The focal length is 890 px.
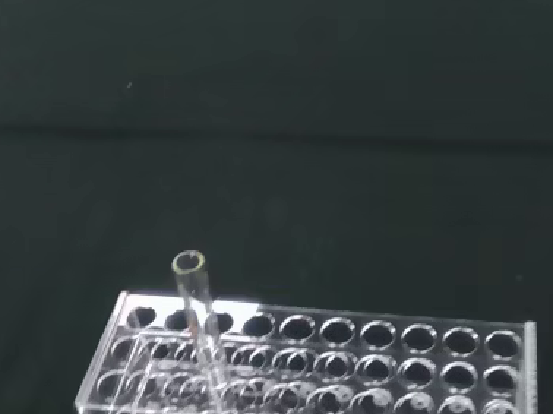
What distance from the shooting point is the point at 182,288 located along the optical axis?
0.47 meters

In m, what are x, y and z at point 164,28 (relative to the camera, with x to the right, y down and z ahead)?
(-0.110, -0.176, 0.896)

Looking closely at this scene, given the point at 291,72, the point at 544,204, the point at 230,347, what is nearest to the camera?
the point at 230,347

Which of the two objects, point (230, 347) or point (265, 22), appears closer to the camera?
point (230, 347)

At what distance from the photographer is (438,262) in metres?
0.64

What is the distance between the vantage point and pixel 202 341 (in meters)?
0.50

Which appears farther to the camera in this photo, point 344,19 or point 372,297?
point 344,19

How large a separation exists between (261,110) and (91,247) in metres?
0.20

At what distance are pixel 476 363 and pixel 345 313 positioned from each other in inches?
3.49

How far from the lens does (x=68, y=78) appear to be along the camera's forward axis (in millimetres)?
850

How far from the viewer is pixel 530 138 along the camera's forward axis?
2.381ft

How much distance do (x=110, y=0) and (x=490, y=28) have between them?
39.0cm

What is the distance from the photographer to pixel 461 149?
724mm

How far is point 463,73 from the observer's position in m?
0.80

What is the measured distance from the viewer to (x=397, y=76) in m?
0.80

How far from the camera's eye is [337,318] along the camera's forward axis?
576 mm

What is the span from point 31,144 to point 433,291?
0.38 meters

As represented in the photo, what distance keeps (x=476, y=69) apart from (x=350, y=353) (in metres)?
0.34

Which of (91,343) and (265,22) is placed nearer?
(91,343)

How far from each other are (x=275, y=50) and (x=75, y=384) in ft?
1.28

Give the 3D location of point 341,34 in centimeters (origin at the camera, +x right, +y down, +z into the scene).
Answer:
(6.3, -16.7, 86.1)

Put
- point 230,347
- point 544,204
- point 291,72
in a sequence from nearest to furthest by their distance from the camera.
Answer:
point 230,347 < point 544,204 < point 291,72

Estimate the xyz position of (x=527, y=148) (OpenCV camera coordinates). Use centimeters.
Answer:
(20.4, -4.8, 71.6)
